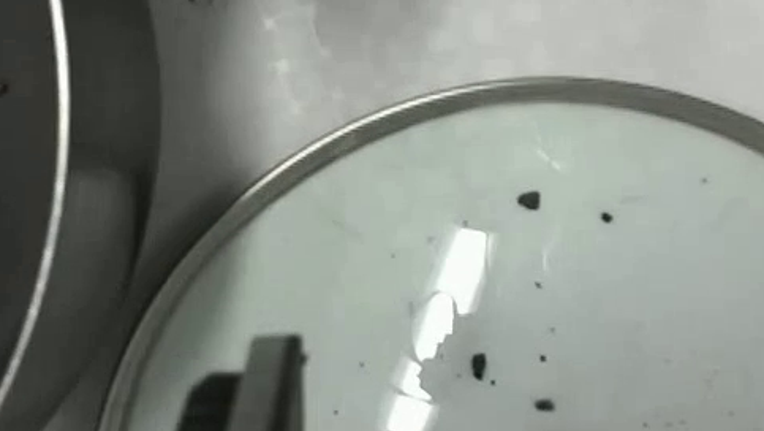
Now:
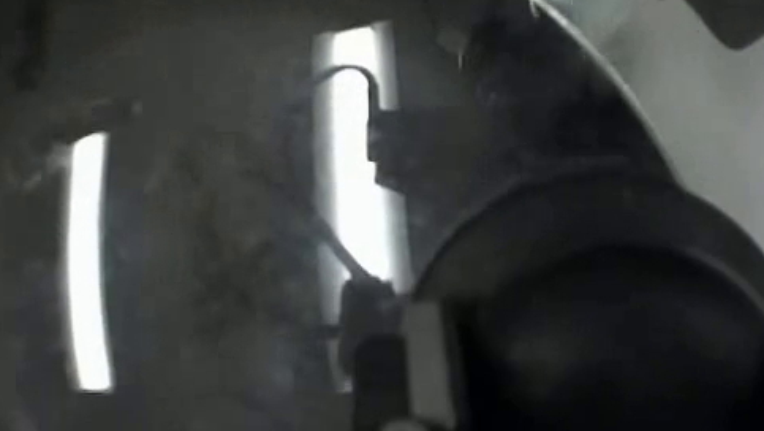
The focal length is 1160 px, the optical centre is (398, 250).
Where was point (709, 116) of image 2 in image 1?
[285, 88]
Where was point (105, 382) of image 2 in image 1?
out of view
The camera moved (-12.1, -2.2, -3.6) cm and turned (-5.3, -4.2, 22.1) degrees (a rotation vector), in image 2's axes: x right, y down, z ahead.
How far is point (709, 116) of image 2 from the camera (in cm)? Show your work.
Same point in image 1: (285, 88)
Lens distortion: small
Corrected for the turn = (285, 88) rotated by (5.3, 4.2, -22.1) degrees = (294, 20)
Parallax in x = 294 - 709 = -415 px
Pixels from centre = 294 - 398 = -104 px
Depth = (focal length * move right - pixels from centre * move ahead) / parallax = (1160 * (-12.1) - (-104) * (-3.6)) / (-415) = (-14036 - 374.4) / (-415) = -14410.4 / (-415) = 34.7 cm
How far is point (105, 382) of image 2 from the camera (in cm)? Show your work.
Same point in image 1: out of view, so can't triangulate
Estimated depth: about 21.8 cm
